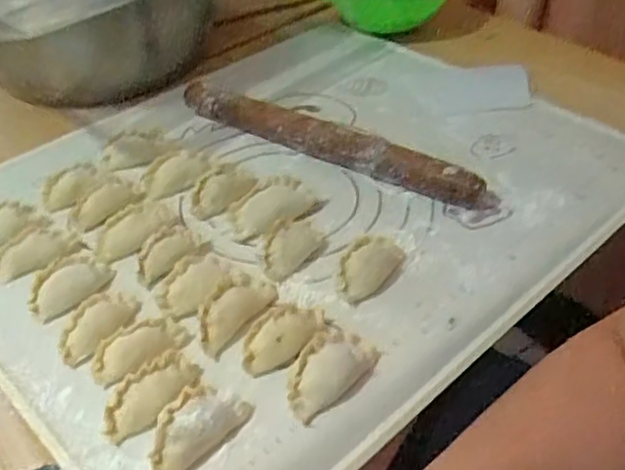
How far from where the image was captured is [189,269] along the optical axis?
448 millimetres

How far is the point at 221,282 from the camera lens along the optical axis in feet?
1.44

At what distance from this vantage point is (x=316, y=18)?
0.78 m

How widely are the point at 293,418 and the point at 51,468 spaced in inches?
5.11

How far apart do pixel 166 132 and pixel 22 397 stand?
29.0cm

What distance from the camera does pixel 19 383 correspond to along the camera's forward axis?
15.79 inches

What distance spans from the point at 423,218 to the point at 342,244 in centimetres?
6.7

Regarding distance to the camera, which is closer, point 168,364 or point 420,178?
point 168,364

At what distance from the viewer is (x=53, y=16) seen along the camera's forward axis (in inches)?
23.92

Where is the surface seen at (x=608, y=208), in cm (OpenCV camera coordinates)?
(22.3, -2.0, 52.2)

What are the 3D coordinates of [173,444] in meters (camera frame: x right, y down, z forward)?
(-0.071, 0.107, 0.352)

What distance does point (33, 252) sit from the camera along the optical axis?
0.47 m

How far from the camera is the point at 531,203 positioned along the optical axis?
20.67 inches

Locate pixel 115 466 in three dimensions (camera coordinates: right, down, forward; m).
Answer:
(-0.103, 0.121, 0.359)

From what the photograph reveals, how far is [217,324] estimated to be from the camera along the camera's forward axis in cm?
41.9

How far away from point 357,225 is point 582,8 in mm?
561

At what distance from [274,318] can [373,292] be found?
7.3cm

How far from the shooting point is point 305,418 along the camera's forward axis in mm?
376

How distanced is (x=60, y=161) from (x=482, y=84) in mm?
401

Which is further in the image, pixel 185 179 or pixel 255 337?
pixel 185 179

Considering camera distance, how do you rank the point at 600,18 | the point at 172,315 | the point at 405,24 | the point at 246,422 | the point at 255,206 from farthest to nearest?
1. the point at 600,18
2. the point at 405,24
3. the point at 255,206
4. the point at 172,315
5. the point at 246,422

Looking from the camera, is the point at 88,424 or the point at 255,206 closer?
the point at 88,424

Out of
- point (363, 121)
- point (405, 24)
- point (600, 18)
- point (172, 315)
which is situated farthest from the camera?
point (600, 18)
